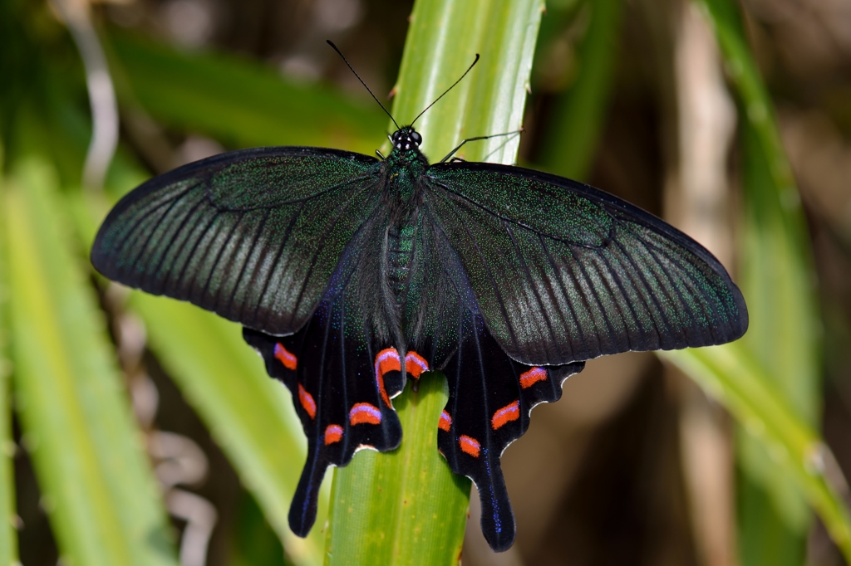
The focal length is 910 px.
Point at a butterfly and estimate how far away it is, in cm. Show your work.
Location: (418, 287)
Edges: (91, 251), (745, 328)
Span in the image = sqrt((745 - 91)^2 + (328 - 251)^2) = 659 px
Physical span: about 9.6 cm
Depth = focal length * physical span / span in the image = 910 * 9.6 / 659 = 13.3 cm
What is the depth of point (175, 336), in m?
0.160
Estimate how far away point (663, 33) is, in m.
0.192
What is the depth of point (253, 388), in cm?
15.8
